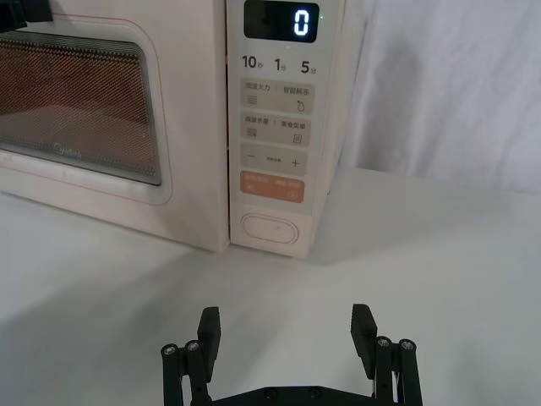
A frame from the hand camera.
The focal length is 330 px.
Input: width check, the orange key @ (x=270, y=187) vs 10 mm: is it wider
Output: yes
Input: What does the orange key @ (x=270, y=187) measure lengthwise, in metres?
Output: 0.058 m
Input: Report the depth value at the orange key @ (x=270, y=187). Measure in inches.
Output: 11.6 in
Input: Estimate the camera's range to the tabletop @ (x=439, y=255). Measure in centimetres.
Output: 36.7 cm
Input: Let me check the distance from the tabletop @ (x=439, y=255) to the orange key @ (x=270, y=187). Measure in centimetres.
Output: 21.3 cm
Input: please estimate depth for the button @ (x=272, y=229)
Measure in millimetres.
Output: 320 mm
